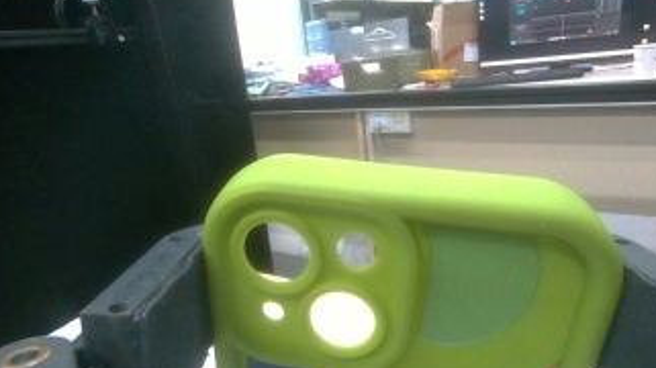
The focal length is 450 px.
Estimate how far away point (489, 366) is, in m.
0.075
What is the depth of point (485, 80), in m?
1.607
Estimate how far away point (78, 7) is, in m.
1.264
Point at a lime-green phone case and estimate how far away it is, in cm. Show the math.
Position in the image: (407, 354)
Edge pixels: (213, 308), (614, 308)
Span in pixels = 614 - 213 = 401 px
Real span: about 6.7 cm
Distance = focal length * real span / span in pixels = 450 * 6.7 / 401 = 7.5 cm
